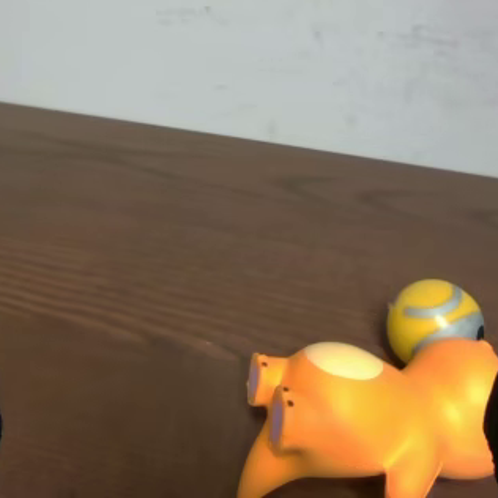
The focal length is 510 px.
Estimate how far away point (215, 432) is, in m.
0.280
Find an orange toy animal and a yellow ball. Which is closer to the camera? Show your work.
Orange toy animal: at (366, 419), depth ~ 22.0 cm
Yellow ball: at (432, 309), depth ~ 30.1 cm
Depths: 22.0 < 30.1
Closer to the camera: orange toy animal
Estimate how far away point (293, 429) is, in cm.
21.3
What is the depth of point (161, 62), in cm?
58.1
